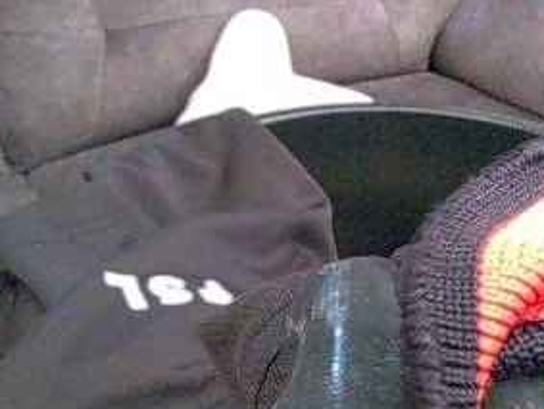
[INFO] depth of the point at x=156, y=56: 106.5 cm
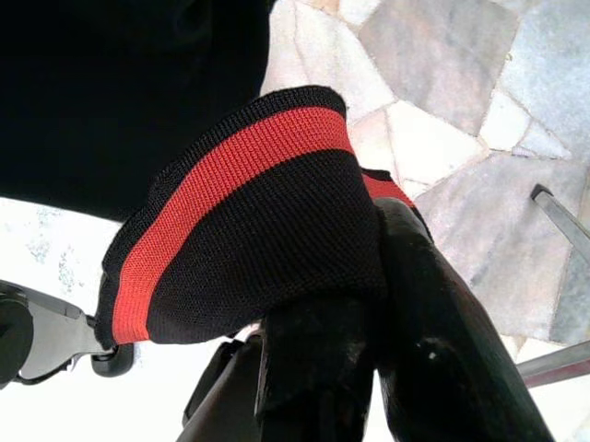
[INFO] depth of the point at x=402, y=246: 6.5 cm
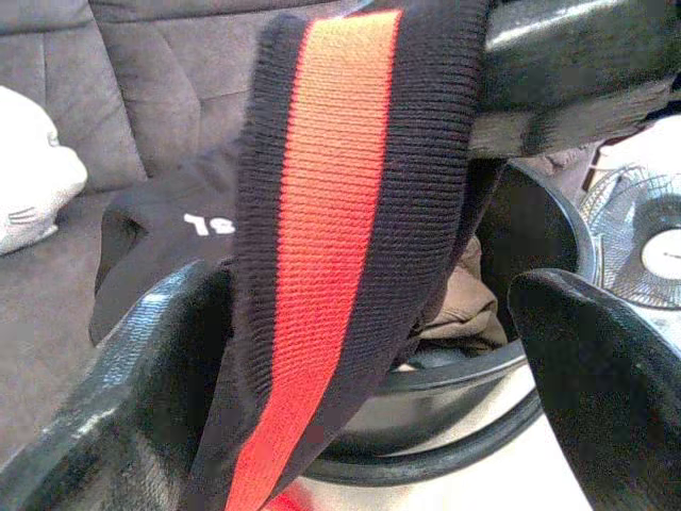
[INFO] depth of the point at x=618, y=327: 7.0 cm
